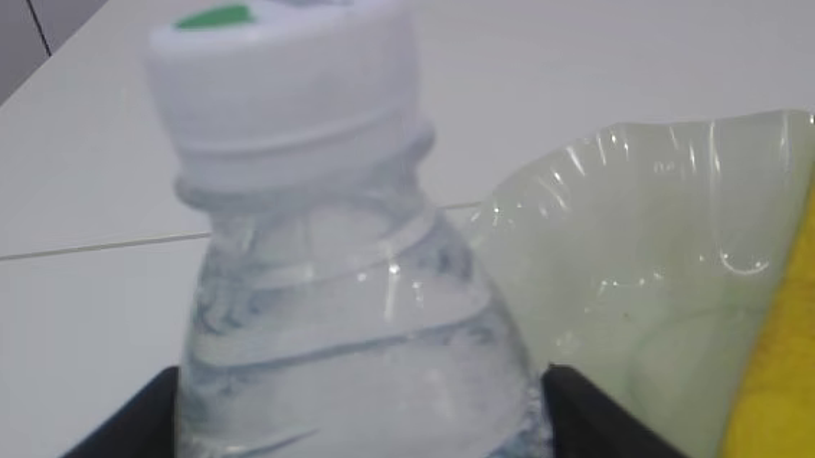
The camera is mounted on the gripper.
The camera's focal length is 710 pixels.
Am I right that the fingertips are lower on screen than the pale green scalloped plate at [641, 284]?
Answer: Yes.
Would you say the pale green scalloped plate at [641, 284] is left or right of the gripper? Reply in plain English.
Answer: Right!
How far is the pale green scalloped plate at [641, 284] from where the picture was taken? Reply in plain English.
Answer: Maybe 293 millimetres.
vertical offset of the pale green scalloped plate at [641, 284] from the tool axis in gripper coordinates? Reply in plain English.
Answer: The gripper should go 53 millimetres down.
